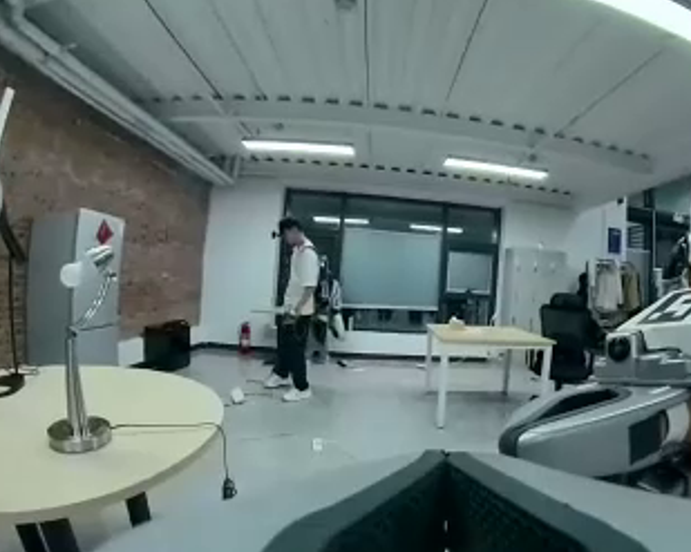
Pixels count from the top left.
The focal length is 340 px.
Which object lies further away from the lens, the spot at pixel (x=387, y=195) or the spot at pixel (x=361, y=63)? The spot at pixel (x=387, y=195)
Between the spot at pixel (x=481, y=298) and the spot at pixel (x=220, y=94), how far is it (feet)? Around 13.7 ft
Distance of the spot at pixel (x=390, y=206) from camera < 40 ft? Yes
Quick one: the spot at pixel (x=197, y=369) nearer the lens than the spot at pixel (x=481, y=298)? Yes
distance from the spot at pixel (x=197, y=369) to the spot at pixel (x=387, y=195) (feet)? Around 11.2 ft
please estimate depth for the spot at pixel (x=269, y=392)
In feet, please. Around 10.4 ft
